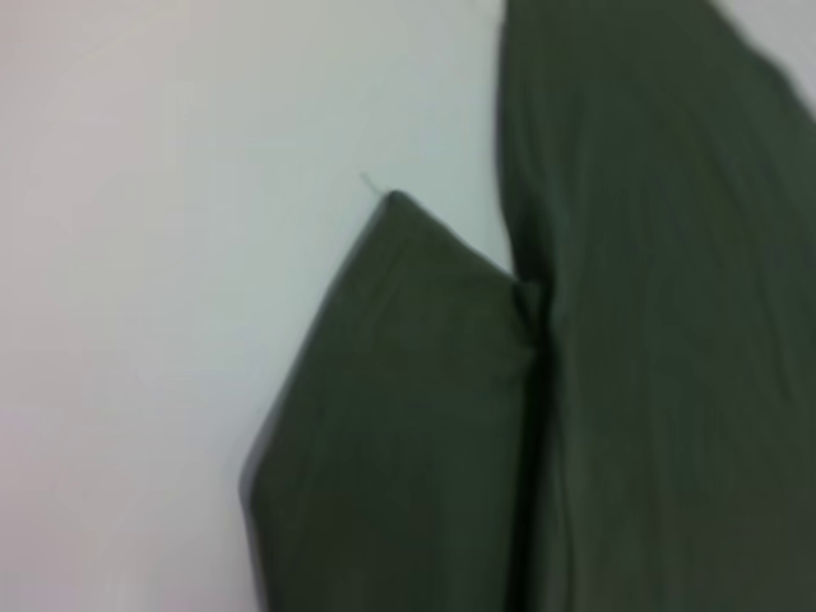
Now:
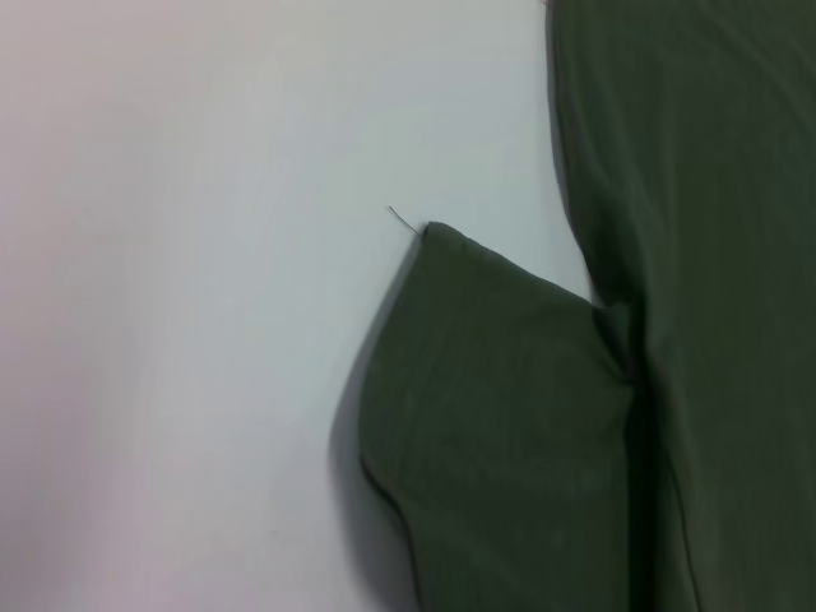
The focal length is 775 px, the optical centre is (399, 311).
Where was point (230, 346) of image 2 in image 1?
[232, 263]
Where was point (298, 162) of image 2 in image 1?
[294, 123]
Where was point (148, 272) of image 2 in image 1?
[173, 192]
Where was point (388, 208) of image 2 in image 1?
[361, 173]
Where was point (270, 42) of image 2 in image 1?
[279, 17]
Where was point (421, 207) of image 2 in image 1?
[387, 177]
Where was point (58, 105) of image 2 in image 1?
[108, 42]
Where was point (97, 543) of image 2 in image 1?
[126, 397]
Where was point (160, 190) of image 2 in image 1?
[184, 127]
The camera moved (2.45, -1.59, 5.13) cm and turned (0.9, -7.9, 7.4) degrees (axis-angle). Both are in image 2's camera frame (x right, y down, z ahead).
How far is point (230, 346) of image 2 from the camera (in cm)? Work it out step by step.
In image 1: (232, 263)
Lens distortion: small
Without the rotation = (232, 263) rotated by (-0.9, 7.9, -7.4) degrees = (337, 291)
Disparity in x = 337 - 230 = 107 px
Pixels from centre = 337 - 399 = -62 px
Depth = (focal length * move right - pixels from centre * move ahead) / disparity = (775 * 2.45 - (-62) * 5.13) / 107 = (1898.75 - (-318.06)) / 107 = 2216.81 / 107 = 20.7 cm
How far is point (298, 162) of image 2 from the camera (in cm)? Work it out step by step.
In image 1: (294, 123)
Lens distortion: small
Without the rotation = (294, 123) rotated by (-0.9, 7.9, -7.4) degrees = (379, 146)
Disparity in x = 379 - 298 = 81 px
Pixels from centre = 379 - 399 = -20 px
Depth = (focal length * move right - pixels from centre * move ahead) / disparity = (775 * 2.45 - (-20) * 5.13) / 81 = (1898.75 - (-102.6)) / 81 = 2001.35 / 81 = 24.7 cm
